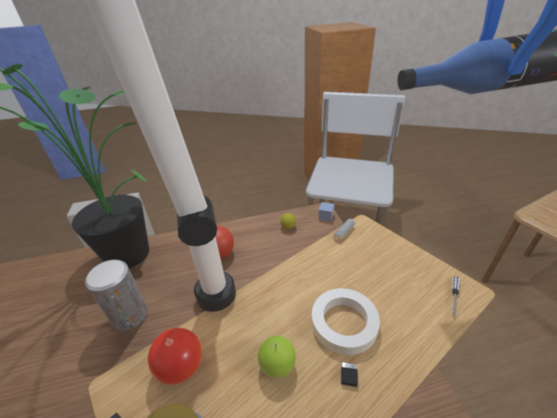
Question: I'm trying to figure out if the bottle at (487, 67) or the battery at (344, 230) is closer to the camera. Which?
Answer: The bottle.

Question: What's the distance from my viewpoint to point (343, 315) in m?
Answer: 0.564 metres.

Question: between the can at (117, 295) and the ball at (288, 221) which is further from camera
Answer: The ball.

